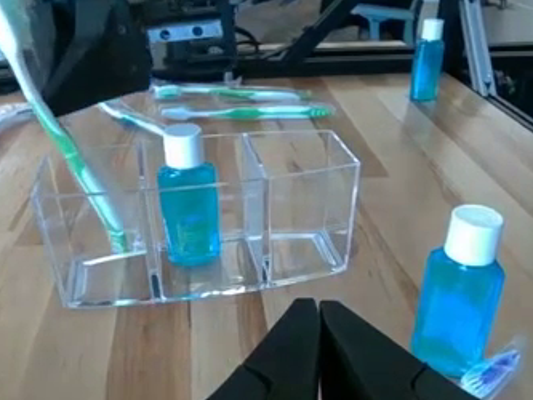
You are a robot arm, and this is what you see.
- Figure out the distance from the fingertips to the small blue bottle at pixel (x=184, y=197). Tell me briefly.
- About 0.236 meters from the small blue bottle at pixel (x=184, y=197).
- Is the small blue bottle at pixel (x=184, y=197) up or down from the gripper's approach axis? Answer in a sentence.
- For pointing at the small blue bottle at pixel (x=184, y=197), the required vertical shift in the gripper's own frame is down.
